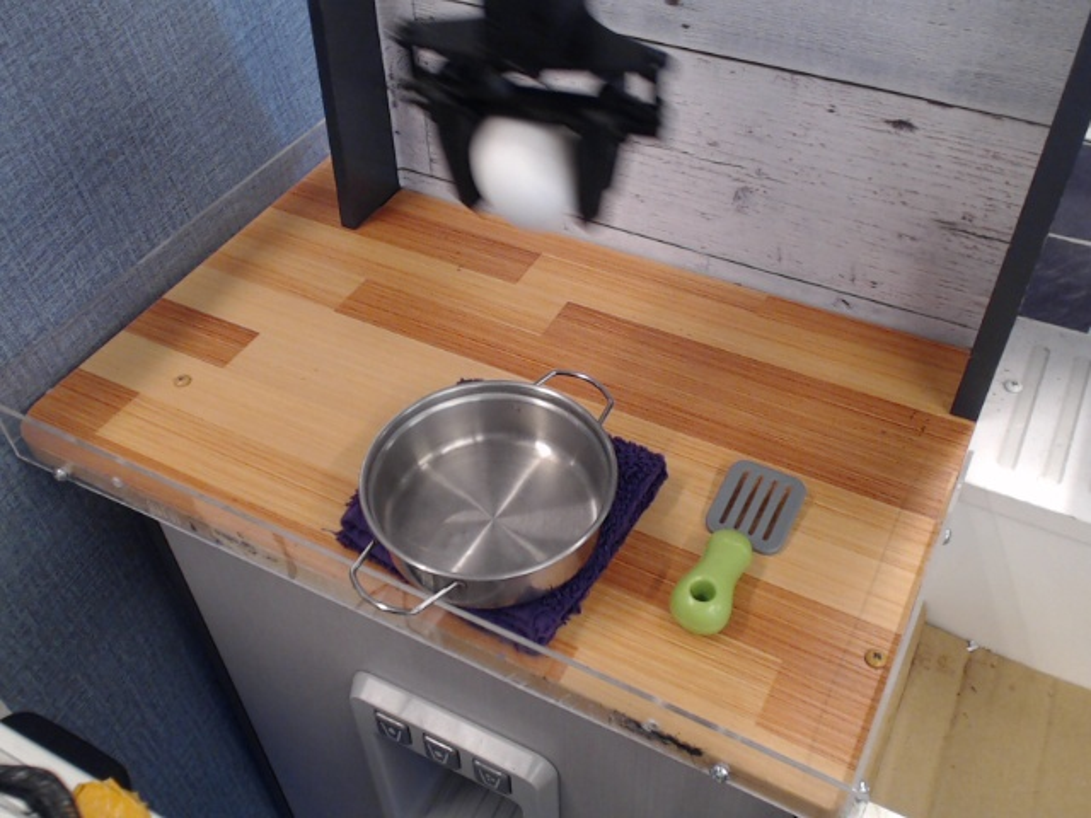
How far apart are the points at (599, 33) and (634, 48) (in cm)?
1.7
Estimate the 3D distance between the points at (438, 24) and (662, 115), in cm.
8.9
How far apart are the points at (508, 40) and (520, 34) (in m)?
0.005
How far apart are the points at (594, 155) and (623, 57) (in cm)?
3.5
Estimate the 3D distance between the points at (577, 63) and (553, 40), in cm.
1.2
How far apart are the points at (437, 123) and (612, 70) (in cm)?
7.2
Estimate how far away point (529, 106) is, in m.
0.38
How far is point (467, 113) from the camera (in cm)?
38.4
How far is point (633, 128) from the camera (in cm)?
37.3
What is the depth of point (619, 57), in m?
0.36
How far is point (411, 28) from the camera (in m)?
0.38
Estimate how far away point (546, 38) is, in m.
0.35
